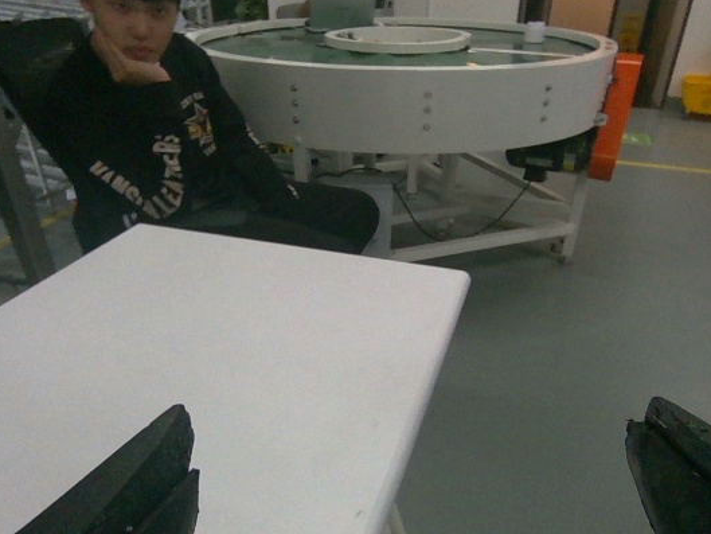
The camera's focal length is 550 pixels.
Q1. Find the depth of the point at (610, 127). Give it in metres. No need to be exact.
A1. 1.87 metres

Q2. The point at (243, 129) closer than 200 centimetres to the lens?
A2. yes

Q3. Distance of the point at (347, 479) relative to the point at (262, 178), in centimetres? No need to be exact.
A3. 113 centimetres

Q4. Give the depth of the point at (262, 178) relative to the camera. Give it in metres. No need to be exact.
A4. 1.43 metres

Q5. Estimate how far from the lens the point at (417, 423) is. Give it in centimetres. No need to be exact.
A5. 45 centimetres

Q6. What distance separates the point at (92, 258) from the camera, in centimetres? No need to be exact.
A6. 71 centimetres

